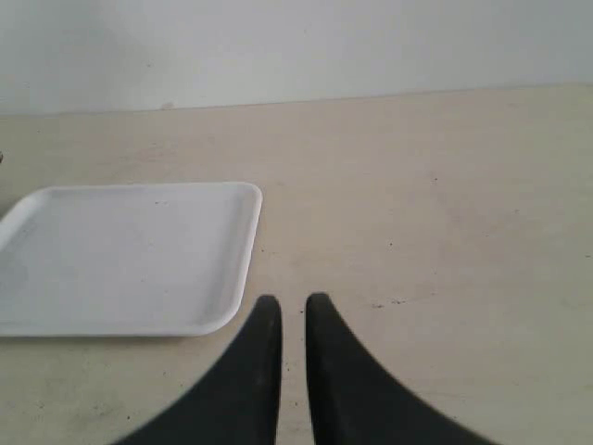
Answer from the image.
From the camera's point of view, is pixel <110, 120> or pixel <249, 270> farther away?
pixel <110, 120>

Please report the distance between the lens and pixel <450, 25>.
57.9 cm

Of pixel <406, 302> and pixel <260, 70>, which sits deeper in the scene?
pixel <260, 70>

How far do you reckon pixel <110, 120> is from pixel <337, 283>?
45.1 cm

